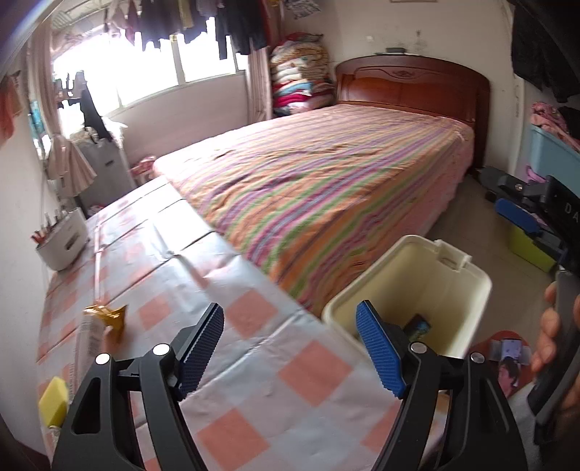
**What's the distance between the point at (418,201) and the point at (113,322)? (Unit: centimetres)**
81.4 centimetres.

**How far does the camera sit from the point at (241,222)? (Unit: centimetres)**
43.8 centimetres.

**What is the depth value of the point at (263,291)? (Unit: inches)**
11.4 inches.

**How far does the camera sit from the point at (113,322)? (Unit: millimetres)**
237 millimetres.

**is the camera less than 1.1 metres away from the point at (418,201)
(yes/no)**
Yes.

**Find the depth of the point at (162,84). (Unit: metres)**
1.738 metres.

